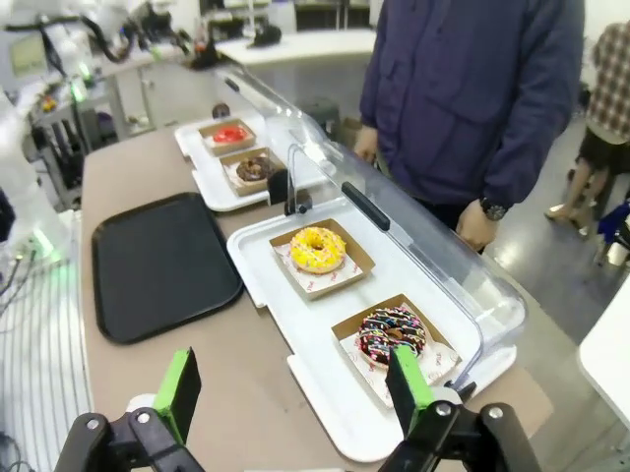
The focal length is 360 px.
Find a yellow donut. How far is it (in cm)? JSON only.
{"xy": [318, 250], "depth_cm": 61.3}
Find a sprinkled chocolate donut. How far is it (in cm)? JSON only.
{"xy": [386, 328], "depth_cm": 47.2}
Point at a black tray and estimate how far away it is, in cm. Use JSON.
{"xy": [164, 270], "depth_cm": 59.6}
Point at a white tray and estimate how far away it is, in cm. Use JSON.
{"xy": [364, 430], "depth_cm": 38.6}
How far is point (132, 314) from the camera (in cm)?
52.4
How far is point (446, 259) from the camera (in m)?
0.383
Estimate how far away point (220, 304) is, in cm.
53.6
